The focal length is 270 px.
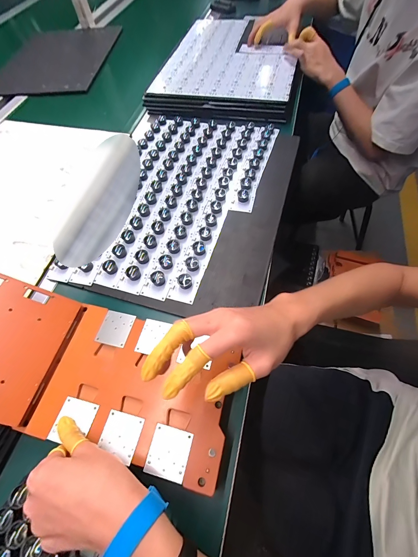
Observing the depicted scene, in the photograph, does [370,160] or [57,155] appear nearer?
[57,155]

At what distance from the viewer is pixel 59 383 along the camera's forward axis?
34.1cm

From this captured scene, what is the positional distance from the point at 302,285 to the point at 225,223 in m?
0.557

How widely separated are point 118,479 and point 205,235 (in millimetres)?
353

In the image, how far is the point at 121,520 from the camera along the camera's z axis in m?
0.222

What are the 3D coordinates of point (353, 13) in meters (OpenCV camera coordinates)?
(0.435, -0.801, 0.801)

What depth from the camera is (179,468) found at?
0.286 m

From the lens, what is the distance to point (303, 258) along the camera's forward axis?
100.3 cm

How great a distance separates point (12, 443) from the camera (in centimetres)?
33.7

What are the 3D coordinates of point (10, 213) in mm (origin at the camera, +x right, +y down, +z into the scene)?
(-403, -132, 538)

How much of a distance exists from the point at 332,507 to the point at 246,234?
1.443 ft

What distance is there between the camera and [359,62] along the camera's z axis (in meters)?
0.706

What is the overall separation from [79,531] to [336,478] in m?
0.363

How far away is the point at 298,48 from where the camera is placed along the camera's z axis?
685 millimetres

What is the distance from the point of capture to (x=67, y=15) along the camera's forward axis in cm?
137.8

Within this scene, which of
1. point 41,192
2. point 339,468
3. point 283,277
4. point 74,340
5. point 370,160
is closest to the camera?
point 74,340

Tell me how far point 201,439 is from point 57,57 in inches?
51.55

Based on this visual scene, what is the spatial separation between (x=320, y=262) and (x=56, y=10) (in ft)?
6.071

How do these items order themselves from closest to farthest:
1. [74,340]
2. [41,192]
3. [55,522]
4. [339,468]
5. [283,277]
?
[55,522] < [74,340] < [339,468] < [41,192] < [283,277]

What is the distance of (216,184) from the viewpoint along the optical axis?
0.531 m

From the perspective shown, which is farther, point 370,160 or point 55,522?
point 370,160

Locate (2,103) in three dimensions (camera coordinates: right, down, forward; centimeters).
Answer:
(-59.9, -50.8, 77.1)

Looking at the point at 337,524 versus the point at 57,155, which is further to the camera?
the point at 57,155
